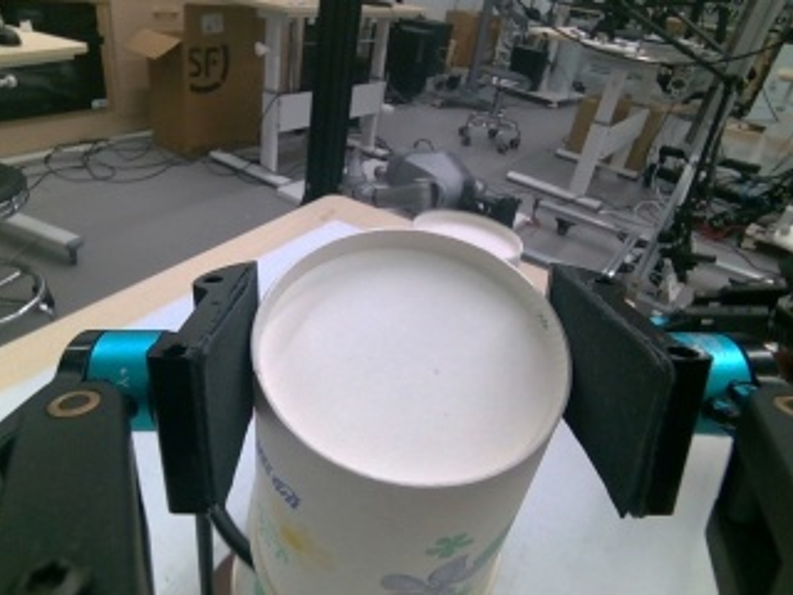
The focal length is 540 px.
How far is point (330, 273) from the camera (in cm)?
10.2
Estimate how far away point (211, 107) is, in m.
2.525
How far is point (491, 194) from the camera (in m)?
2.193
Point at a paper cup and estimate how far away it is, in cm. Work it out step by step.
Pixel: (410, 358)
Opposite edges: (256, 410), (559, 418)
Span in pixels = √((559 - 256)² + (418 - 410)²) = 303 px
True span ≈ 4.7 cm
Distance from the camera = focal length × true span / span in pixels = 540 × 4.7 / 303 = 8.4 cm
